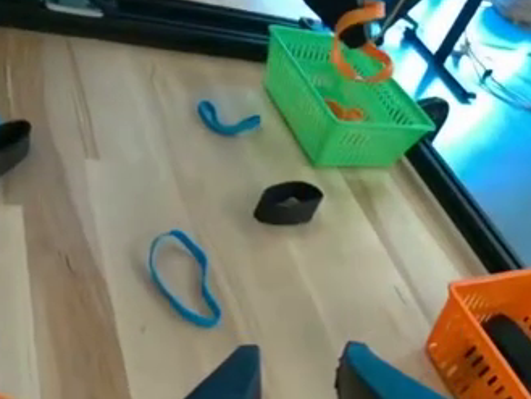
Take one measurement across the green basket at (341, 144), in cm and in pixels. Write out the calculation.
Actual size ≈ 16.8 cm
Edges: (270, 28), (391, 163)
Size in the image = √((391 − 270)² + (163 − 28)²) = 181 px
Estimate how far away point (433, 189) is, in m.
0.501
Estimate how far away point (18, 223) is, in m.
0.322
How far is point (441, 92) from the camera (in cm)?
281.8
